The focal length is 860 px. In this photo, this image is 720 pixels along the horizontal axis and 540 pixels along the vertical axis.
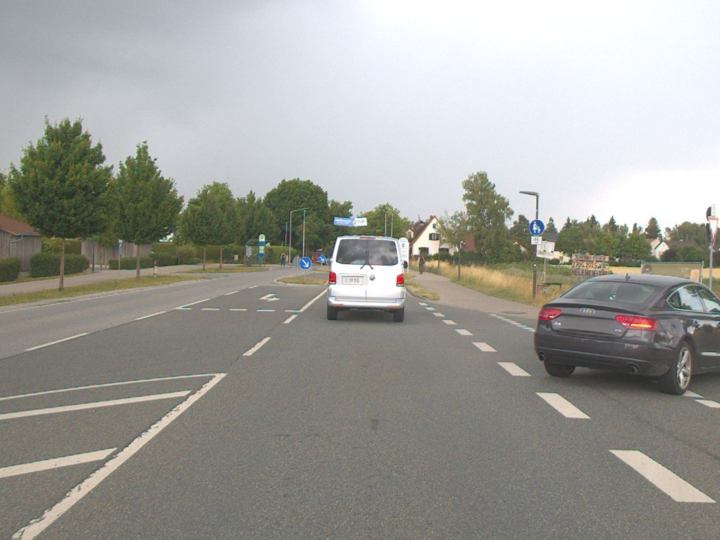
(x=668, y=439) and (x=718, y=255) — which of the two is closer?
(x=668, y=439)

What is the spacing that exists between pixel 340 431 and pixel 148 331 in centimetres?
997

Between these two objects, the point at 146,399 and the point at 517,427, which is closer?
the point at 517,427

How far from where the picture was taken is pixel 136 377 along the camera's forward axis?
10.8m

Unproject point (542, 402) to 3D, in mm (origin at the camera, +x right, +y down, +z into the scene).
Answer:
(1953, 1350, 9186)

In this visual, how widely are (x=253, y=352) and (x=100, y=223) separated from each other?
25905 mm

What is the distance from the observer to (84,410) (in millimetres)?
8503

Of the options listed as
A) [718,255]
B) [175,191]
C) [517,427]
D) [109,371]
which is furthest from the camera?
[175,191]

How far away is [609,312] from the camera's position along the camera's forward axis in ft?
33.1

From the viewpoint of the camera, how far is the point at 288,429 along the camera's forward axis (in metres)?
7.60

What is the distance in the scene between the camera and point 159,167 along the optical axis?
165 ft

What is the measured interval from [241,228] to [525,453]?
70735 mm

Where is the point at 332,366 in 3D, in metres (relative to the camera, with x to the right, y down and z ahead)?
(-0.37, 1.27, 11.95)

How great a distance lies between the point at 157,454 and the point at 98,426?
1.22 meters

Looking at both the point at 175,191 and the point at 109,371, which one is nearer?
the point at 109,371

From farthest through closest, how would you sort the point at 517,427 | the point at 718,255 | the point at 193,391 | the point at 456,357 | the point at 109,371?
the point at 718,255, the point at 456,357, the point at 109,371, the point at 193,391, the point at 517,427

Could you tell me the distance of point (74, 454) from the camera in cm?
659

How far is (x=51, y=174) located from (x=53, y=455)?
3218cm

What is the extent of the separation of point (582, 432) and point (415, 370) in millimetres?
4085

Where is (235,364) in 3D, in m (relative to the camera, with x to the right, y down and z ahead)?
(-1.70, 1.23, 11.89)

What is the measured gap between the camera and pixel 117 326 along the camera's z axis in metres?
17.7

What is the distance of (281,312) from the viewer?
22.4 meters

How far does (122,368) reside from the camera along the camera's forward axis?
37.6 ft
